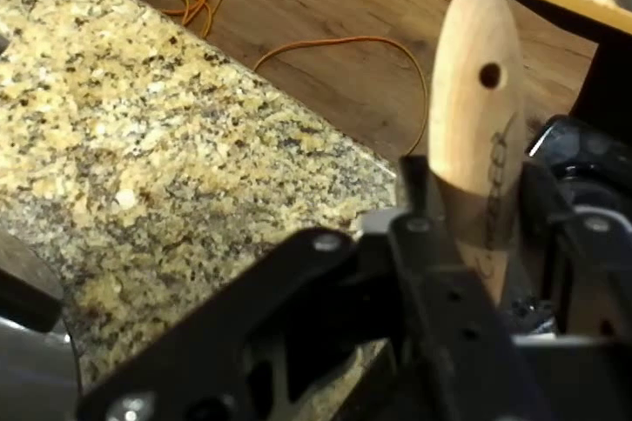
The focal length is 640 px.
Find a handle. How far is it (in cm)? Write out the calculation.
Position in the image: (478, 128)
Edge pixels: (428, 140), (525, 143)
Apparent size = sqrt((525 - 428)^2 + (143 - 140)^2) = 97 px
True size: about 2.3 cm
Depth = focal length * true size / apparent size = 640 * 2.3 / 97 = 15.2 cm
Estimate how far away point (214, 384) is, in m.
0.086
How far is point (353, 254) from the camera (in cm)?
12.0
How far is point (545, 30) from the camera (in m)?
1.535
